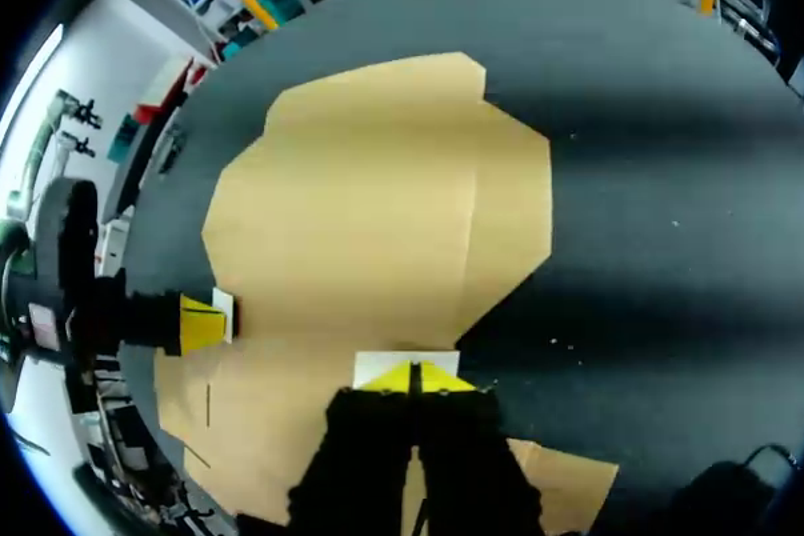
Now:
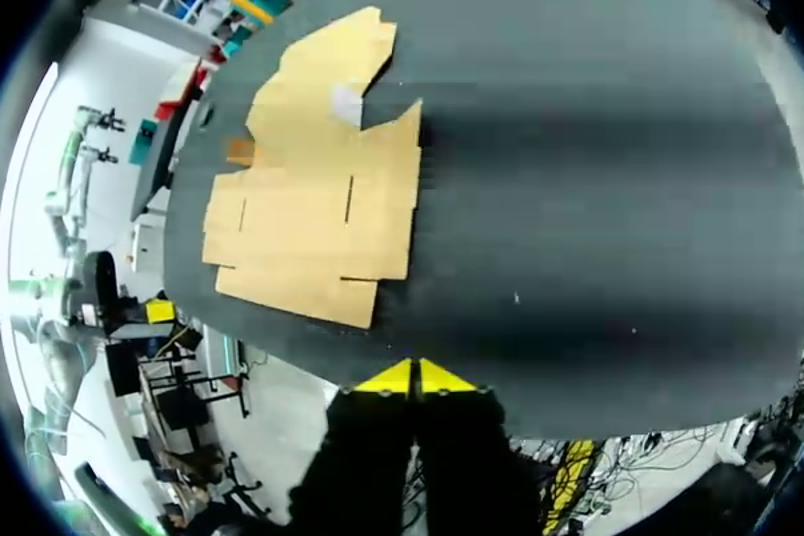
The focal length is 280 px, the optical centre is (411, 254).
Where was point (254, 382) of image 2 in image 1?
hidden
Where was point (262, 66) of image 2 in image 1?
[241, 108]
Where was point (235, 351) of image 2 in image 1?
hidden
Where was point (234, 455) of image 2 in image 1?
[188, 478]
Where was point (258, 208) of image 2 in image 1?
[235, 426]
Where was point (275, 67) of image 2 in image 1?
[258, 121]
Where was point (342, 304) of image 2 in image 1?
out of view
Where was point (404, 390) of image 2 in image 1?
on the gripper
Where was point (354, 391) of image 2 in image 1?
on the gripper
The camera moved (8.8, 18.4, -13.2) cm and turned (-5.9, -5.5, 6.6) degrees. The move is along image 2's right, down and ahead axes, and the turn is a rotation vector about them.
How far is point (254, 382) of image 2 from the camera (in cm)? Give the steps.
Same point in image 1: hidden, so can't triangulate
Estimated depth ≈ 152.8 cm
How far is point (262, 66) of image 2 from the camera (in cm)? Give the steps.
Same point in image 1: (241, 108)
Lens distortion: too large to triangulate
Estimated depth ≈ 39.2 cm
